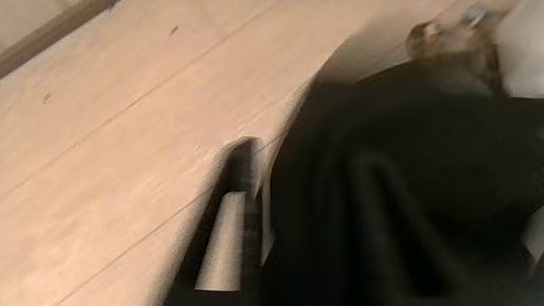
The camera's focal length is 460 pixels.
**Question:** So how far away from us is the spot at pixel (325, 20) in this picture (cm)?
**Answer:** About 95.2 cm.

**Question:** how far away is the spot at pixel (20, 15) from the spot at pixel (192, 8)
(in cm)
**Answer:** Close to 31.3 cm.

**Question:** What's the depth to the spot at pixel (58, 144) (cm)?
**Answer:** Maybe 82.8 cm.

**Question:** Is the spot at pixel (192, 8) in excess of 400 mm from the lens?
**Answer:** yes

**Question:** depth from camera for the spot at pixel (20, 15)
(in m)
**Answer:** Looks like 0.787 m.

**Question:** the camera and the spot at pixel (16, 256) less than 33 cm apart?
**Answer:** no

